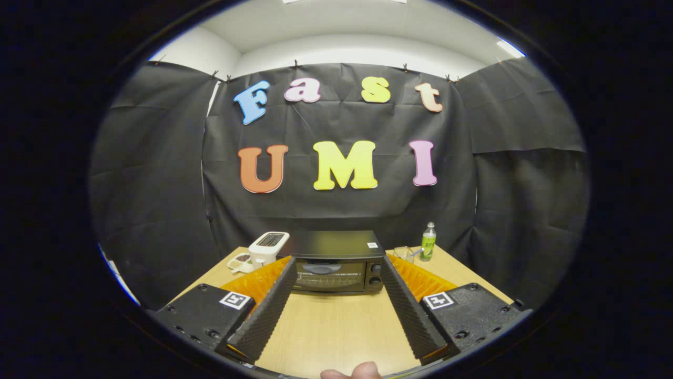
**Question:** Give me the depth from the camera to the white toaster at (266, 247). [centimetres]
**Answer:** 51.0 cm.

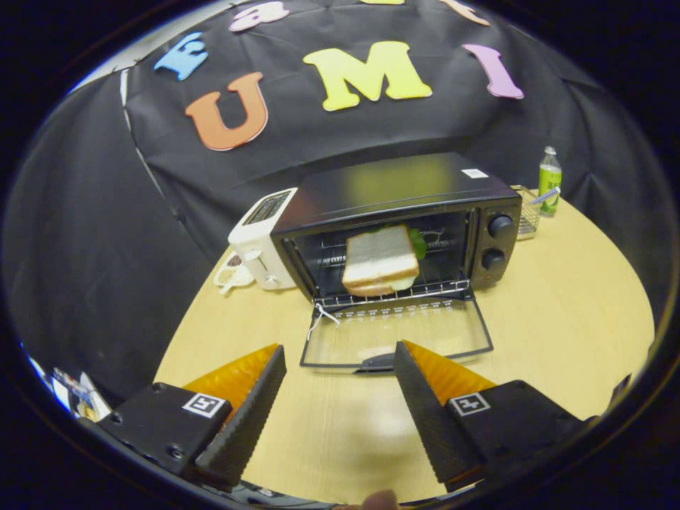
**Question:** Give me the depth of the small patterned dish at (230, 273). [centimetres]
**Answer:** 52.2 cm.

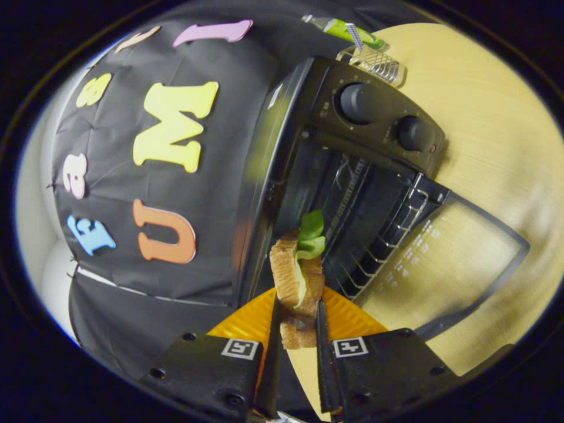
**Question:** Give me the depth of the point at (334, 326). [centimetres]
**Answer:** 7.9 cm.

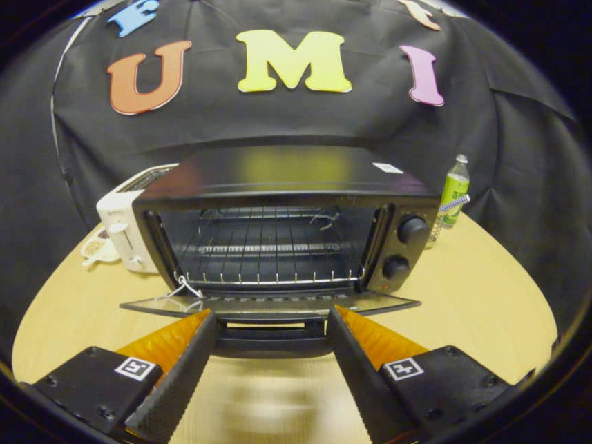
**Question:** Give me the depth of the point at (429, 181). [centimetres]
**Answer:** 70.9 cm.

